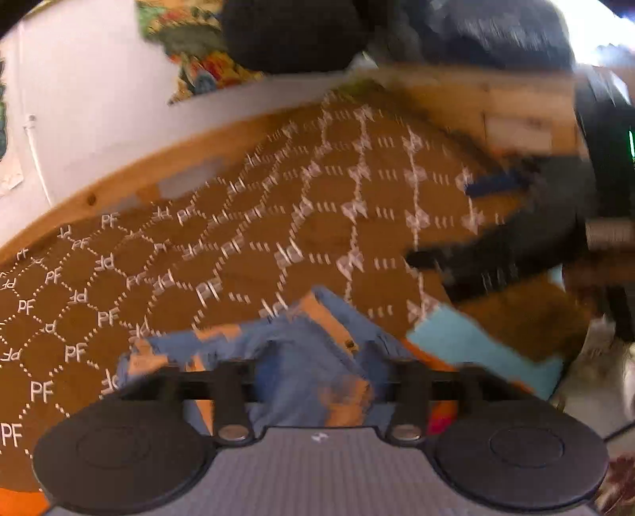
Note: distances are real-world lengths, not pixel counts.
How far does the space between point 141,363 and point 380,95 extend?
558 mm

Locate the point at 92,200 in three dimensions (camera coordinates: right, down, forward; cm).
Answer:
(-40.8, -13.2, 39.7)

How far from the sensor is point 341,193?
0.37 m

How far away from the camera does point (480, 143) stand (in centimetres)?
37.0

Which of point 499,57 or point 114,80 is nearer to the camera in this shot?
point 499,57

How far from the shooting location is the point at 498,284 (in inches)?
4.99

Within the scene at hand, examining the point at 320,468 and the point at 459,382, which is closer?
the point at 320,468

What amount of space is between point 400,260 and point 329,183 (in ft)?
0.48

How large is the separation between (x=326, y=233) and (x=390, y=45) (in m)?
0.40

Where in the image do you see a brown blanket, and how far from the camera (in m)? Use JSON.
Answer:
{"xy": [237, 246], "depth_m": 0.347}

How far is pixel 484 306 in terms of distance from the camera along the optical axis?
8.74 inches

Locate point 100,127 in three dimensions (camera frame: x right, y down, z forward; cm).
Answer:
(-43.3, -28.9, 40.2)

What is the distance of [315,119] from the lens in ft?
1.58

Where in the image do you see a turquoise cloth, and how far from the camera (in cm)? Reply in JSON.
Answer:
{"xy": [476, 341], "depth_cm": 20.2}

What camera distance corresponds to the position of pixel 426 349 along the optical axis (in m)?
0.21

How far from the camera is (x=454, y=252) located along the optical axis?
158 mm

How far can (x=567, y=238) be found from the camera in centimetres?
10.1

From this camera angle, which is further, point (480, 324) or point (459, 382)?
point (480, 324)

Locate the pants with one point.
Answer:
[305, 357]

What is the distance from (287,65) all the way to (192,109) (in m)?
0.25
